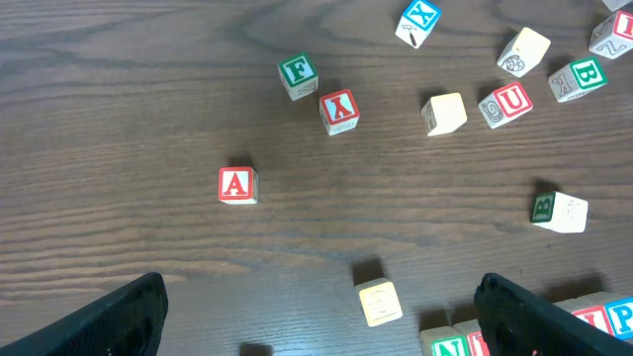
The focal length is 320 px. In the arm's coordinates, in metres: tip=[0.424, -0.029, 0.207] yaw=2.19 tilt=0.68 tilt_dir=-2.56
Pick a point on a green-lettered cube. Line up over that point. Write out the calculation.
Green-lettered cube: pixel (298, 70)
Spot straight below the gripper: (310, 263)
Error right in the image ≈ -0.015 m
Error up in the image ≈ 0.182 m
Image right, in the arm's axes = (cos(yaw), sin(yaw)) = (cos(2.19), sin(2.19)) = (-0.580, 0.814)
Image up, in the arm's axes = (-sin(yaw), cos(yaw)) = (-0.814, -0.580)
Move = error right × image right + error up × image up = -0.015 × (-0.580, 0.814) + 0.182 × (-0.814, -0.580) = (-0.139, -0.118) m
New position = tip + move = (0.424, -0.029) + (-0.139, -0.118) = (0.285, -0.147) m
Length of the move = √((-0.139)² + (-0.118)²) = 0.182 m
Lined up before moving (within 0.02 m)? 0.182 ≥ 0.02, so no
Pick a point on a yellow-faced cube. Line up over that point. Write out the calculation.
Yellow-faced cube: pixel (377, 291)
Spot straight below the gripper: (310, 263)
Error right in the image ≈ 0.056 m
Error up in the image ≈ -0.021 m
Image right, in the arm's axes = (cos(yaw), sin(yaw)) = (cos(2.19), sin(2.19)) = (-0.580, 0.814)
Image up, in the arm's axes = (-sin(yaw), cos(yaw)) = (-0.814, -0.580)
Move = error right × image right + error up × image up = 0.056 × (-0.580, 0.814) + (-0.021) × (-0.814, -0.580) = (-0.015, 0.058) m
New position = tip + move = (0.424, -0.029) + (-0.015, 0.058) = (0.409, 0.029) m
Length of the move = √((-0.015)² + 0.058²) = 0.060 m
Lined up before moving (within 0.02 m)? 0.060 ≥ 0.02, so no
